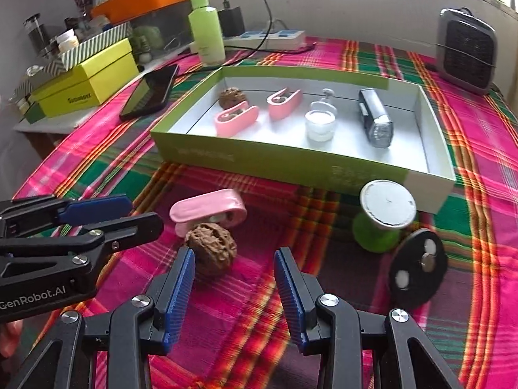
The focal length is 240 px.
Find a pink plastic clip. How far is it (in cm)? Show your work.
Pixel: (221, 207)
Opposite edges: (173, 221), (243, 204)
Size in the image = √((243 − 173)² + (221 − 204)²) = 72 px
Physical size ≈ 4.5 cm
Distance = focal length × physical size / size in the image = 240 × 4.5 / 72 = 15.0 cm
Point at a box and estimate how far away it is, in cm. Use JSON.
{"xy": [91, 81], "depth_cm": 37.5}
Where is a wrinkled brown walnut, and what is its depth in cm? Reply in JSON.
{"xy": [212, 244], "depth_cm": 12.9}
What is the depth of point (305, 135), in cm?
21.1
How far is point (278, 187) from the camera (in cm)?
17.8
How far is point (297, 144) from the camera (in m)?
0.204
